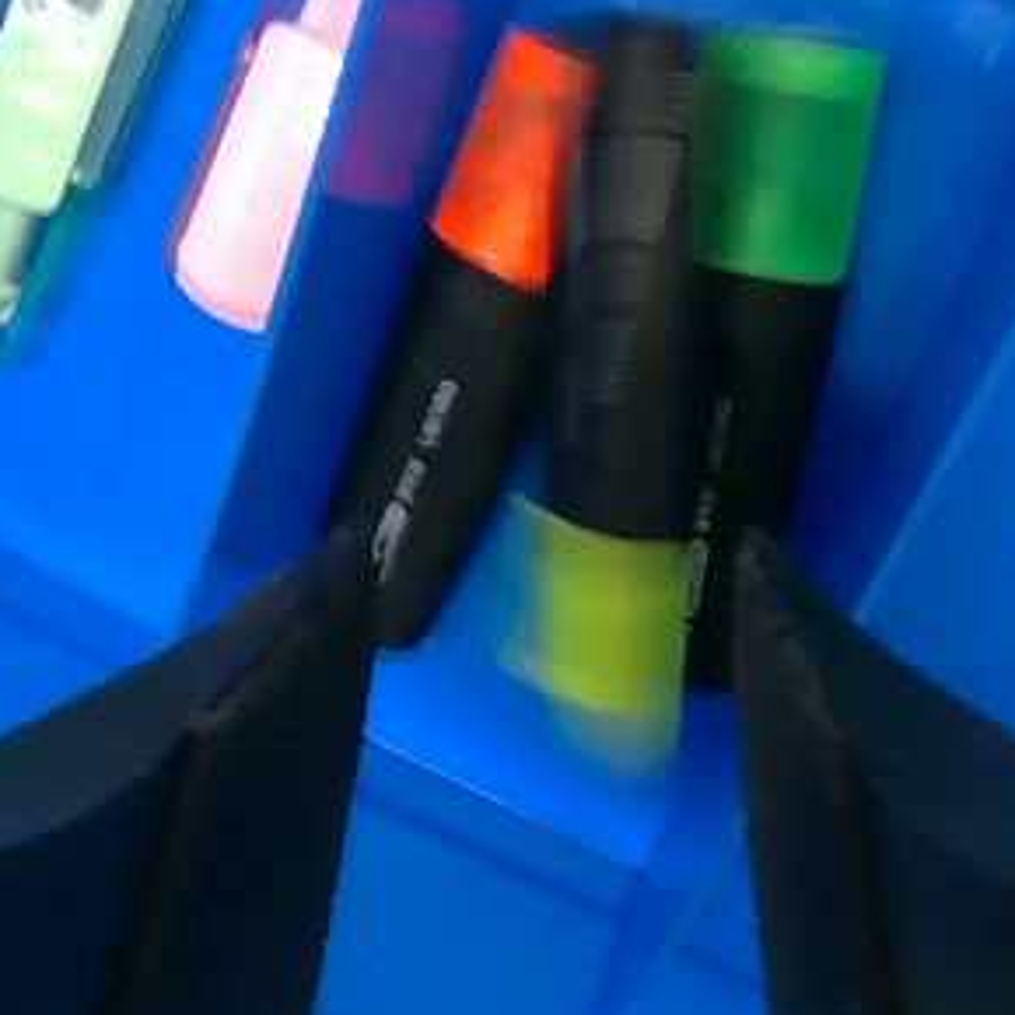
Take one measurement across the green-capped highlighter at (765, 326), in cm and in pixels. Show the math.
Actual size ≈ 10.1 cm
Edge pixels: (725, 688), (797, 37)
Size in the image = sqrt((797 - 725)^2 + (688 - 37)^2) = 655 px
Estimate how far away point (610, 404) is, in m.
0.188
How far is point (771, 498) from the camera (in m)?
0.208
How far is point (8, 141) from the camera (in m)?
0.219
